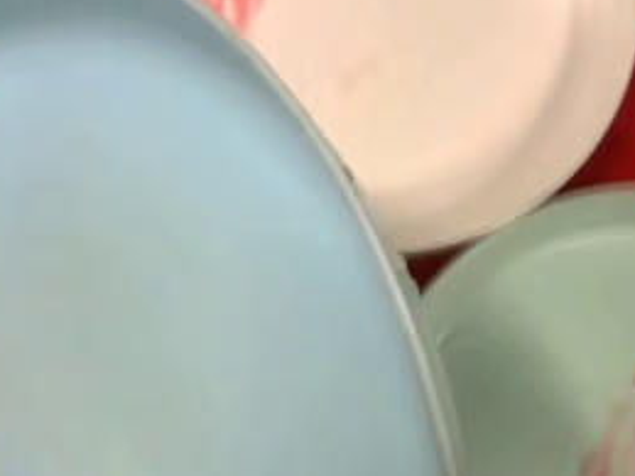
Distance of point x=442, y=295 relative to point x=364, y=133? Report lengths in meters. Approx. 0.057 meters.
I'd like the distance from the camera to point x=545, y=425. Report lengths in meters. Approx. 0.245 meters.
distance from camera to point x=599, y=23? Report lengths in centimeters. Approx. 26.3 centimeters.
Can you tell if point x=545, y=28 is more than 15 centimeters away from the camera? Yes.
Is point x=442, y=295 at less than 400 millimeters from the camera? Yes.
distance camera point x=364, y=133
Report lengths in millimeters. Approx. 254 millimeters.
